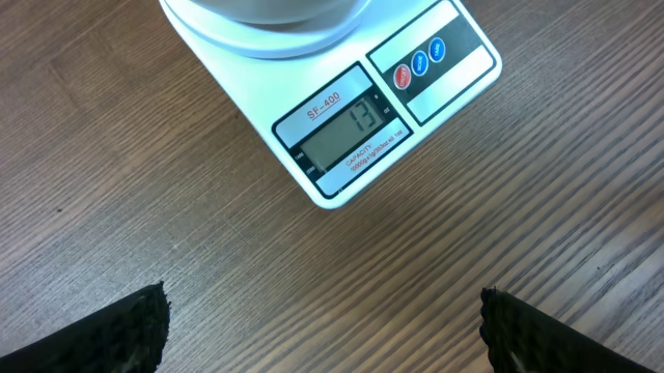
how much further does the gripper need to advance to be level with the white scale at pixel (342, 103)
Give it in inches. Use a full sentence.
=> The along-axis distance from the fingertips to the white scale at pixel (342, 103) works out to 5.2 in.
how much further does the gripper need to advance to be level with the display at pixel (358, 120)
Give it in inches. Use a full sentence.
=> The along-axis distance from the fingertips to the display at pixel (358, 120) works out to 5.1 in.
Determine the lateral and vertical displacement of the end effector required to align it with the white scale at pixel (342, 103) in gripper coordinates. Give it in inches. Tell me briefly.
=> It's 0.3 in right and 1.1 in up.
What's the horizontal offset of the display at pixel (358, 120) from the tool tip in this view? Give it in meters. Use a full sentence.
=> Centering the tool tip on the display at pixel (358, 120) calls for a sideways translation of 0.016 m right.
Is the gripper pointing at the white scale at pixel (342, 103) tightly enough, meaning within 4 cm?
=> Yes.
